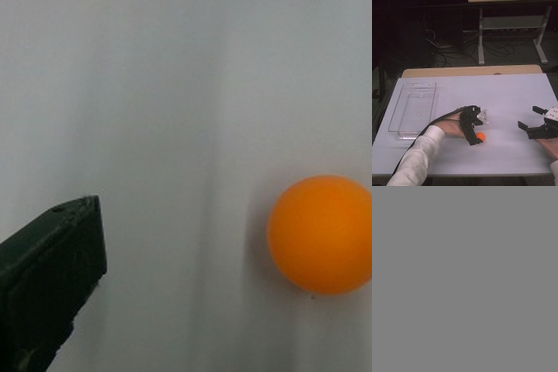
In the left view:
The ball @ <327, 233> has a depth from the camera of 10 centimetres.
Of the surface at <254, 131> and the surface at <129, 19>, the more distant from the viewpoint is the surface at <129, 19>.
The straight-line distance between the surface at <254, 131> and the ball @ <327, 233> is 6 centimetres.
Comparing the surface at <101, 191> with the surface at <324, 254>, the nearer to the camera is the surface at <324, 254>.
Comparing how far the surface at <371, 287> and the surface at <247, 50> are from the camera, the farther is the surface at <247, 50>.
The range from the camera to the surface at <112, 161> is 16 centimetres.
